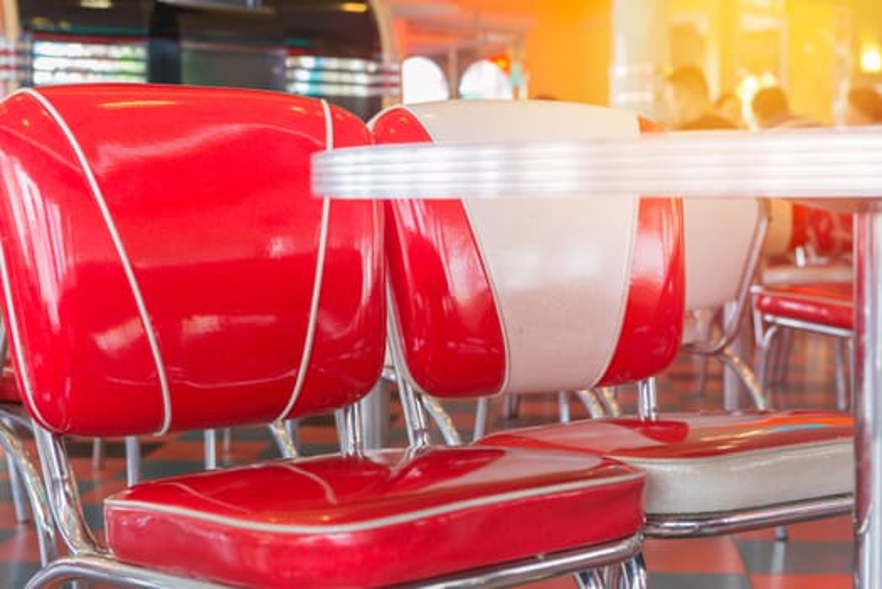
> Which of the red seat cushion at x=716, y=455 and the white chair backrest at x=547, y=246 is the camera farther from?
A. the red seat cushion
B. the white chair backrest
B
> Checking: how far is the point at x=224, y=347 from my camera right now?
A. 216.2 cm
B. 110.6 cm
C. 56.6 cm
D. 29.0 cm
A
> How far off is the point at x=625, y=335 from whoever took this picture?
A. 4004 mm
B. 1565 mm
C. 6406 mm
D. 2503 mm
D
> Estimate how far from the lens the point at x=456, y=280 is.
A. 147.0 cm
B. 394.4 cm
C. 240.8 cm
C
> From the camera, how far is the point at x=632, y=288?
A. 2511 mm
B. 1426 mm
A
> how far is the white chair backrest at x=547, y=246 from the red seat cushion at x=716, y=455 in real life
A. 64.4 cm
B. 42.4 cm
B
